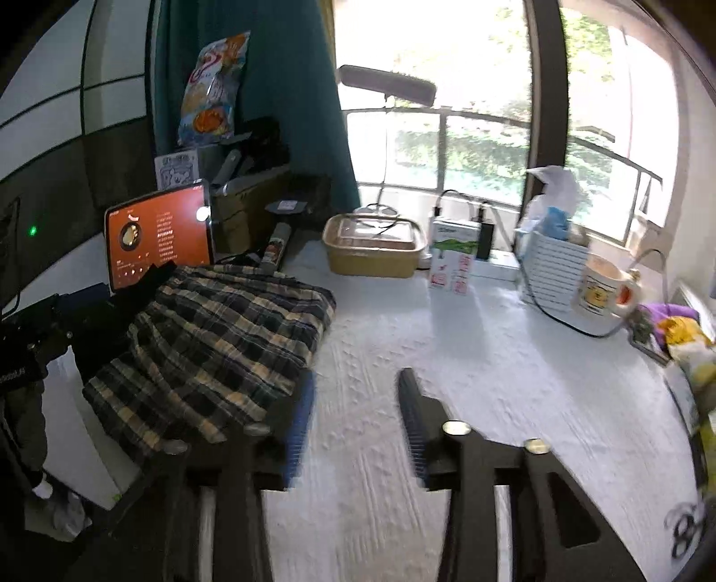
Which is the more faraway one, the point at x=290, y=179 or the point at x=238, y=312?
point at x=290, y=179
Which of the point at x=254, y=89 or the point at x=386, y=514 is the shorter distance from the camera?
point at x=386, y=514
From the camera, how far is the point at x=248, y=96, in cm?
48.1
What's the 3D distance the point at x=574, y=364 to the point at x=290, y=179, in cm?
56.4
Where along the depth axis is the point at x=302, y=245, counting from the camera, in cm?
53.9
How far does the camera sit from the point at x=574, y=364, in cm?
26.0
So how far is the point at x=386, y=514 from the point at x=254, y=89, in cm?
77.6
